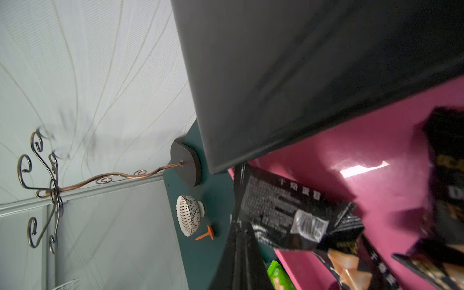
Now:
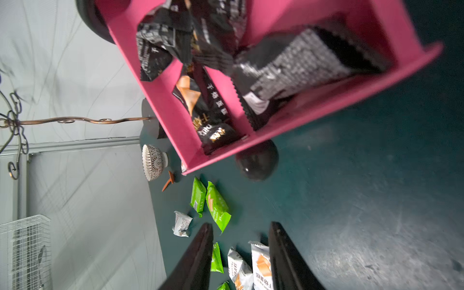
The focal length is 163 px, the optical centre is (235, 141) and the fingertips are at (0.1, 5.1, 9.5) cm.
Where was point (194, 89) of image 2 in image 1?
[364, 269]
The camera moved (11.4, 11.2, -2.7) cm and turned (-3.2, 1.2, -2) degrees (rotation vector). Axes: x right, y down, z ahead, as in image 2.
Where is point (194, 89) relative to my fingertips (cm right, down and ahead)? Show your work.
In image 1: (364, 269)
Lens distortion: small
With the camera's turn undone = (364, 269) rotated by (3.2, -1.2, 2) degrees = (349, 257)
Parallax in y = 257 - 89 = 168 px
Pixels from centre = 257 - 141 = 116 px
Depth = (focal length × move down - pixels from centre × move ahead) / parallax = (163 × 11.2 - 116 × (-2.7)) / 168 = (1825.6 - (-313.2)) / 168 = 2138.8 / 168 = 12.7 cm
Right of the camera ≈ -3.2 cm
Down from the camera ≈ -3.8 cm
From the fingertips = (right, down, depth) - fingertips = (-3.2, -3.8, 12.7) - (0.1, 5.1, 9.5) = (-3.3, -8.9, 3.2) cm
Would the fingertips close on that exact spot? no
